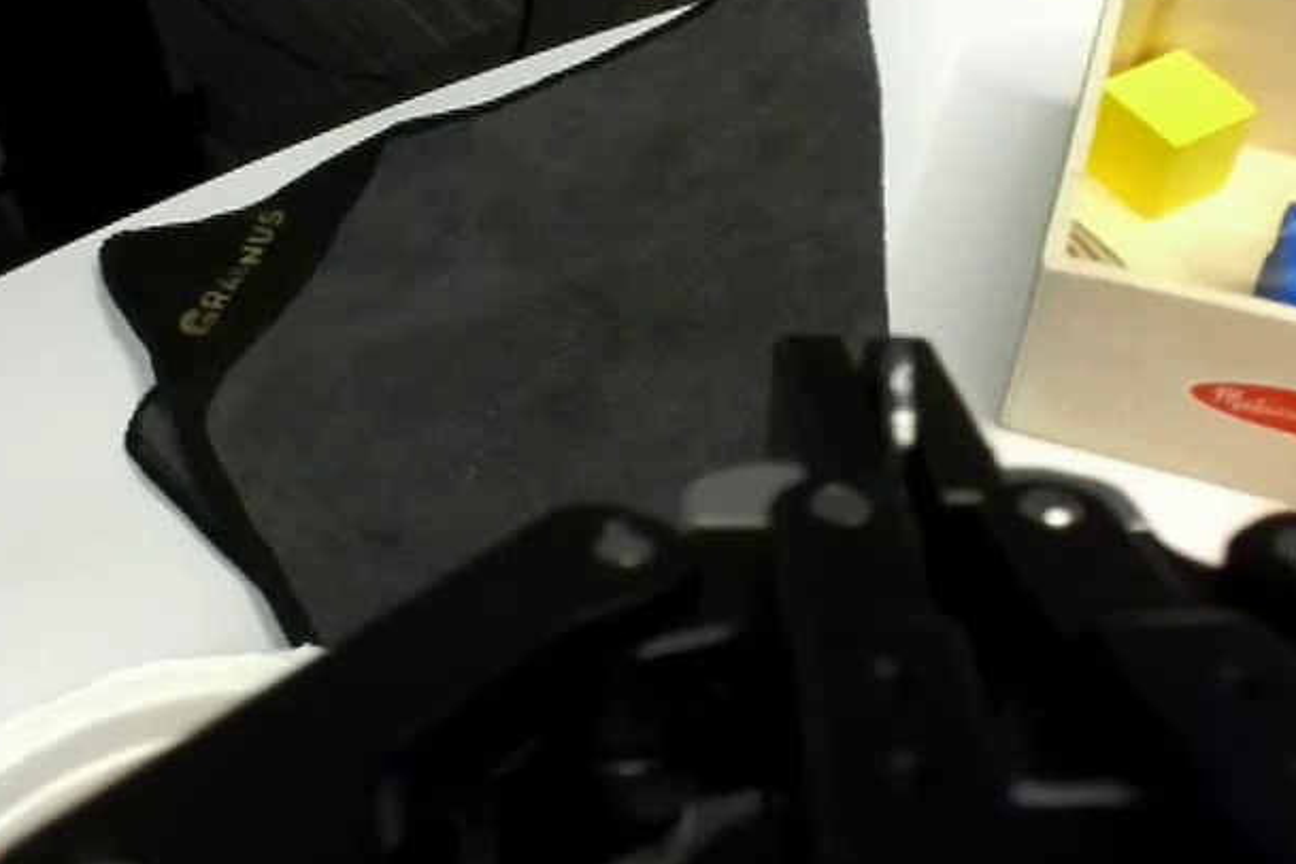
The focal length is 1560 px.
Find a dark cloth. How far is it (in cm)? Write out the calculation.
Position in the image: (460, 335)
Endpoints: (156, 483), (880, 146)
Size in the image = sqrt((880 - 156)^2 + (483 - 146)^2) = 799 px
Real size: about 21.7 cm
Distance from the camera = focal length * real size / size in the image = 1560 * 21.7 / 799 = 42.4 cm
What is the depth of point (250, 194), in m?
0.464
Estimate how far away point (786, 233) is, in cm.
42.1
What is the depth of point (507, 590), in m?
0.115
